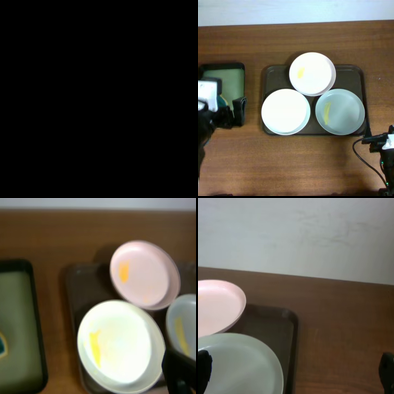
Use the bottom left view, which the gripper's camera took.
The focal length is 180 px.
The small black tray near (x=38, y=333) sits 0.363 m from the camera.
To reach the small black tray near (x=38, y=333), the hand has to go left.
